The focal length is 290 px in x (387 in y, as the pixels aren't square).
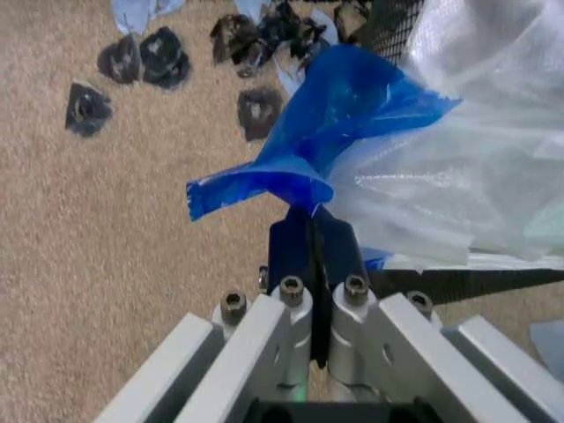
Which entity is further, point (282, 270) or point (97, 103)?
point (97, 103)

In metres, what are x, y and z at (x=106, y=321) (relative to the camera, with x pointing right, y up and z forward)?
(-0.186, -0.087, 0.303)

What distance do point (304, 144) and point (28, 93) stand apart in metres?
0.416

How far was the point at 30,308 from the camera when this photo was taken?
0.983ft

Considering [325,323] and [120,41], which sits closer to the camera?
[325,323]

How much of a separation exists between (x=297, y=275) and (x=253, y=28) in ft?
1.247

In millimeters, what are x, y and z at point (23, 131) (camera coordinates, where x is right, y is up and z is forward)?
(-319, 75, 352)

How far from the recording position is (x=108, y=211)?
1.096ft

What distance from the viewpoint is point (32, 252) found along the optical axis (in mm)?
315

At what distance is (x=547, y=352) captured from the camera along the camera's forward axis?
1.067 feet

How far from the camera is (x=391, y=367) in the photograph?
7.6cm

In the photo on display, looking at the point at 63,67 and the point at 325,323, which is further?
the point at 63,67

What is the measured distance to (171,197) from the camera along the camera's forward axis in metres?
0.345

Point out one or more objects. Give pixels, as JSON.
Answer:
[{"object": "garbage bag", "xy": [476, 177]}]

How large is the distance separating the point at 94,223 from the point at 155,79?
0.529ft

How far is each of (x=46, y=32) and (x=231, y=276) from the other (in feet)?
1.199

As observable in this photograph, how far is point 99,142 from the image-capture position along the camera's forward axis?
356 millimetres

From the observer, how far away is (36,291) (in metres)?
0.305
